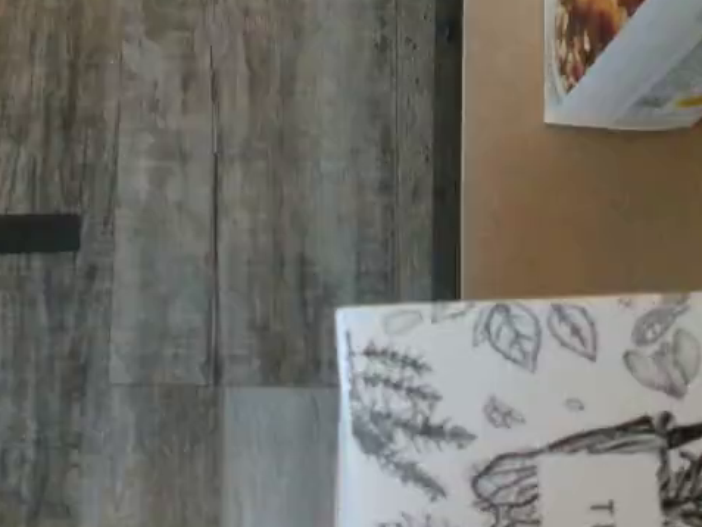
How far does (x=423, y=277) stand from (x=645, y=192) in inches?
4.35

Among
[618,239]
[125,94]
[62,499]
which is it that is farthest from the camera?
[125,94]

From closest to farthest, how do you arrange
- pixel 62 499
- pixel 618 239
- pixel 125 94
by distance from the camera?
pixel 618 239 < pixel 62 499 < pixel 125 94

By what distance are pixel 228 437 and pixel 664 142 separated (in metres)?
0.224

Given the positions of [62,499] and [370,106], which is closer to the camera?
[62,499]

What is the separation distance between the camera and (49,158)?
422 mm

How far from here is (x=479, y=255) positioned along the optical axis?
0.348 m

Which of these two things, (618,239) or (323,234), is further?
(323,234)

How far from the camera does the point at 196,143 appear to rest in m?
0.426

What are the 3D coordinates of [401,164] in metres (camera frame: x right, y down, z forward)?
(0.024, -0.048, 0.429)

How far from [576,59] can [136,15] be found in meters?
0.226

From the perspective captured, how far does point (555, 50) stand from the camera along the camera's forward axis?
0.337 m

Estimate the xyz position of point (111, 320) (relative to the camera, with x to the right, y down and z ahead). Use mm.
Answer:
(-112, 26, 409)

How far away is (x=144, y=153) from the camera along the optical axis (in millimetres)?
424

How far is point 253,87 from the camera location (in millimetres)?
433

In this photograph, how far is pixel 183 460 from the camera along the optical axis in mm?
399

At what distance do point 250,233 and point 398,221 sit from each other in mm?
70

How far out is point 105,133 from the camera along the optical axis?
1.395 ft

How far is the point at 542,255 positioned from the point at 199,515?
0.624 feet

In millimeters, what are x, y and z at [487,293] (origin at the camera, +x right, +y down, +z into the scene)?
(53, 12, 345)

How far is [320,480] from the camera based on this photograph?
0.400m
